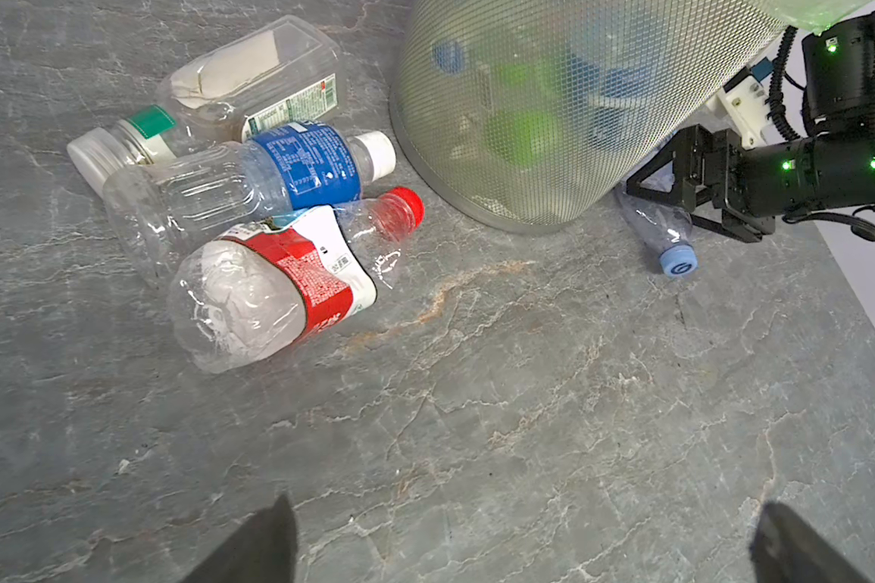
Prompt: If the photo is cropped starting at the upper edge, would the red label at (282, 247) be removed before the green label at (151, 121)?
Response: no

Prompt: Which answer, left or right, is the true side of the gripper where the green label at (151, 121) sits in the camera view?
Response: left

